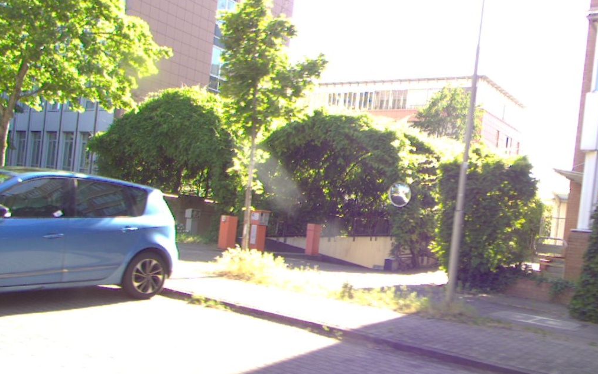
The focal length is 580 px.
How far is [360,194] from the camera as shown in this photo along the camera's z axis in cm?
2860

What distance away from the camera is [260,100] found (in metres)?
11.6

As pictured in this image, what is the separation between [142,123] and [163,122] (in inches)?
57.3

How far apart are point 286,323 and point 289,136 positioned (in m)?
15.2

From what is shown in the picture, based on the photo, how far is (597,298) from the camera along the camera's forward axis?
31.4 ft

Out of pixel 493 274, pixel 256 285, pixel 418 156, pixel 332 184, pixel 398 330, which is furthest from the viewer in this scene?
pixel 332 184

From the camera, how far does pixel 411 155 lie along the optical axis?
2063 cm

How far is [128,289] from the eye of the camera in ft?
27.6

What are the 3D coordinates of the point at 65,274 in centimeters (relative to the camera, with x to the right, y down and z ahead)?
(-281, 106, 770)

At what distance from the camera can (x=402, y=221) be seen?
1873 cm

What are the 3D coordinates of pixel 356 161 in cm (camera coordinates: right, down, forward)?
(222, -93, 2225)

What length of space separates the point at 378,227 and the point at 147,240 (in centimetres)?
2544

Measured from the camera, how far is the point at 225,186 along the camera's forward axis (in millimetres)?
23773

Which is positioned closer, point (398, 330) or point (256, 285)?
point (398, 330)

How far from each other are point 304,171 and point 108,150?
9798 millimetres

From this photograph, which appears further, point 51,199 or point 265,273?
point 265,273

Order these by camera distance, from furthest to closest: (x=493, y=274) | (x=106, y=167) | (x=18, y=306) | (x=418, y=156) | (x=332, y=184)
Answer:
(x=106, y=167) > (x=332, y=184) > (x=418, y=156) > (x=493, y=274) > (x=18, y=306)

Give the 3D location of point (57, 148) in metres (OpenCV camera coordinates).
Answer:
(-14.82, -2.19, 40.07)

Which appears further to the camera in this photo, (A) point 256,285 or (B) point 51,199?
(A) point 256,285

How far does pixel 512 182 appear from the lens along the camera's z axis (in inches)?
515

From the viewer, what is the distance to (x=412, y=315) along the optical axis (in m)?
8.47

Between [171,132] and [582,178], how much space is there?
1649cm

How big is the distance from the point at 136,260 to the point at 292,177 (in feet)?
53.1
